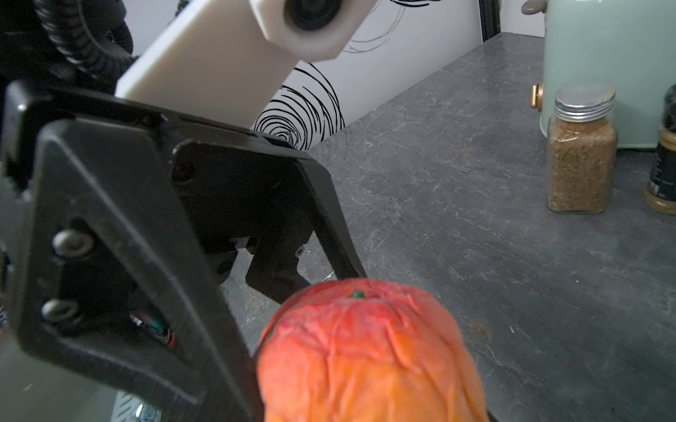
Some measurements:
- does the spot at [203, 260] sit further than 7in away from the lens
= No.
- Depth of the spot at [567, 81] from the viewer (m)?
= 0.30
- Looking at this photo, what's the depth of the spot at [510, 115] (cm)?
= 44
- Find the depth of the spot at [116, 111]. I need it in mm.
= 102
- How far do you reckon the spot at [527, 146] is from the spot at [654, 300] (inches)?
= 9
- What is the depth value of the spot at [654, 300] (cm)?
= 22
